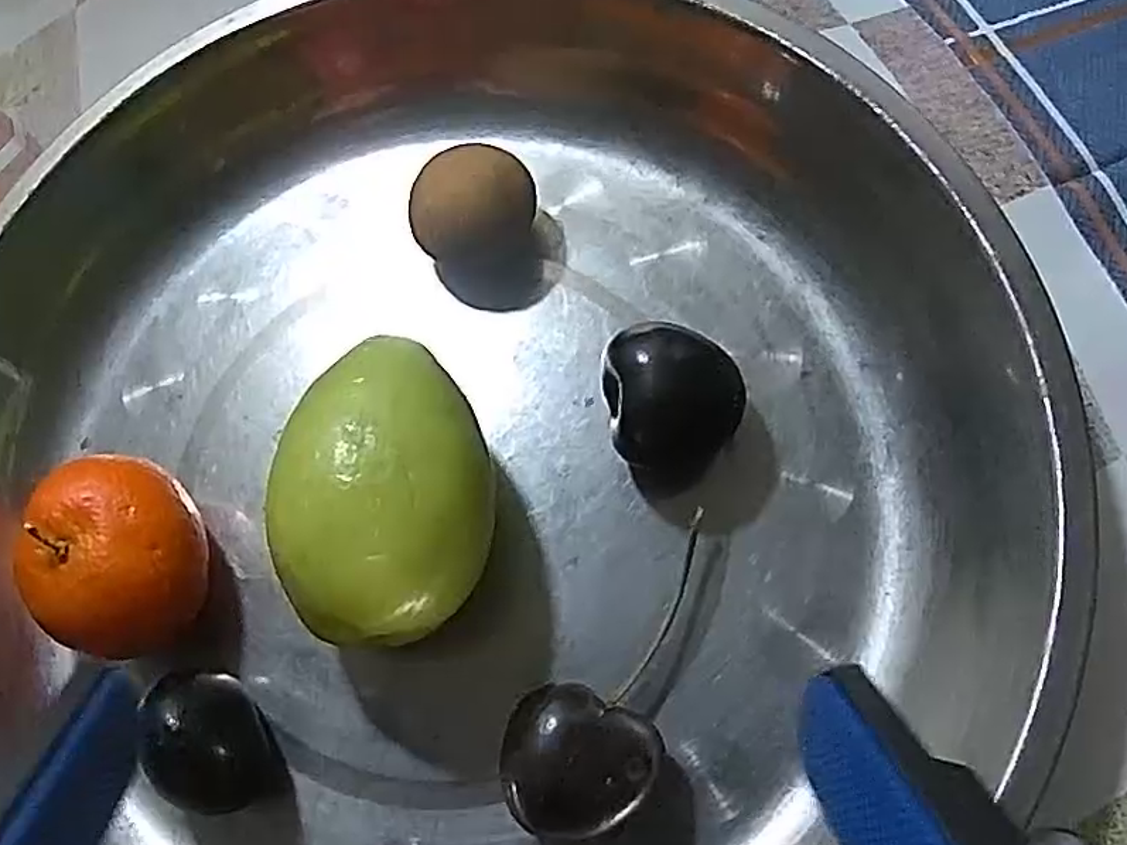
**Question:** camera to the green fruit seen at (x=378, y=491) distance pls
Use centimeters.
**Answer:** Seen from the camera, the green fruit seen at (x=378, y=491) lies at a depth of 13.5 cm.

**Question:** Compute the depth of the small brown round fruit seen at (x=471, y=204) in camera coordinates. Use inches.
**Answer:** Relative to the camera, the small brown round fruit seen at (x=471, y=204) sits at a depth of 6.5 in.

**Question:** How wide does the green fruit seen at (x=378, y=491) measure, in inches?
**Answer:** Side to side, the width of the green fruit seen at (x=378, y=491) is about 1.5 in.

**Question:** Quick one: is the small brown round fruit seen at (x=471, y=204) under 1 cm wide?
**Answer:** no

